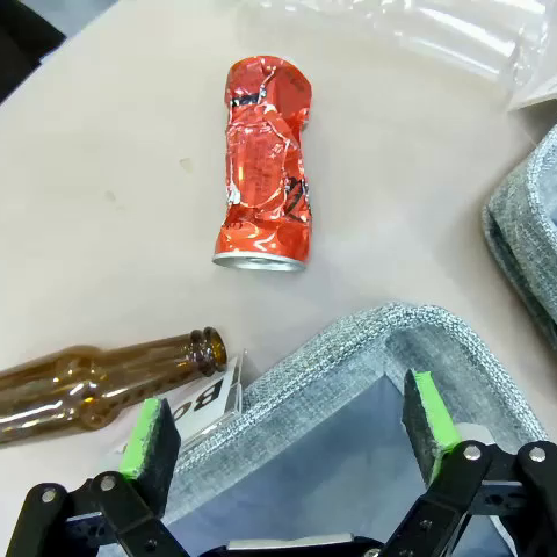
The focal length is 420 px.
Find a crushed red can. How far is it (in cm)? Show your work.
Position in the image: (265, 163)
Endpoints: (225, 160), (302, 165)
Apparent size = √((302 − 225)² + (165 − 160)²) = 77 px
Real size ≈ 4.3 cm
Depth = focal length × real size ÷ apparent size = 420 × 4.3 ÷ 77 = 23.5 cm
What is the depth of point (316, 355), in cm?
18.0
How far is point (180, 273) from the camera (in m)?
0.26
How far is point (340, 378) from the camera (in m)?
0.23
